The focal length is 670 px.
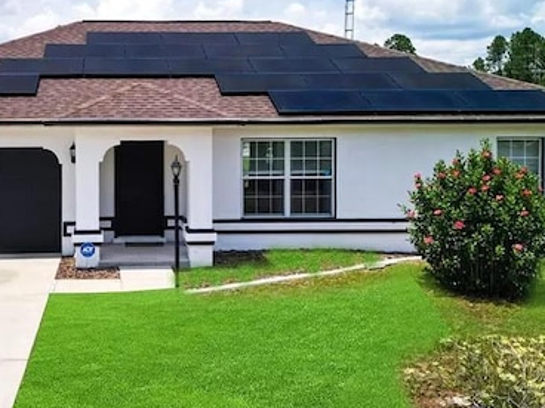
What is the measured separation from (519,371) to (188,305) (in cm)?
471

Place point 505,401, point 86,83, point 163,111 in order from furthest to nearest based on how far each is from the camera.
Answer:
point 86,83 > point 163,111 > point 505,401

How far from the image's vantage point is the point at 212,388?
21.2 feet

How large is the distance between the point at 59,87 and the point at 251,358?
9.64 m

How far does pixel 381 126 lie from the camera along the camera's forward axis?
46.6 feet

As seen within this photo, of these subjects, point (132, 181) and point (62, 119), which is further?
point (132, 181)

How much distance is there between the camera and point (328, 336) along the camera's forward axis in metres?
8.14

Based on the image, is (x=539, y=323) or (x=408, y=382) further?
(x=539, y=323)

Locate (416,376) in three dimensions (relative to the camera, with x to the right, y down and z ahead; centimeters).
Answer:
(144, 173, 702)

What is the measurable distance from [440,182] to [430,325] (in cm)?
292

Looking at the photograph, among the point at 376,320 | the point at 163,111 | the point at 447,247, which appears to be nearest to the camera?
the point at 376,320

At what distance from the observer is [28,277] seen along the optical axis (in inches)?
447

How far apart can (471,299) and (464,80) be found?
306 inches

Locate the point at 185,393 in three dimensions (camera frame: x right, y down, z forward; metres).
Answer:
(-0.82, 1.78, 6.29)

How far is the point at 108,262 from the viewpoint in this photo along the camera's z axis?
12.5 meters

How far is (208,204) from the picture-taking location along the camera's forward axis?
41.1 feet

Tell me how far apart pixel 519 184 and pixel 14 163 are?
9405 millimetres

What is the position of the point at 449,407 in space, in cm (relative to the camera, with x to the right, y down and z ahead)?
(158, 183, 631)

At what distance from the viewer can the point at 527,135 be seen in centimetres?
1497

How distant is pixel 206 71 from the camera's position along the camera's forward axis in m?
16.0

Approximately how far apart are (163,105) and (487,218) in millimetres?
6282

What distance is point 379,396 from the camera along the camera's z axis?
6409mm

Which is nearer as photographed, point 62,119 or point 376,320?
point 376,320
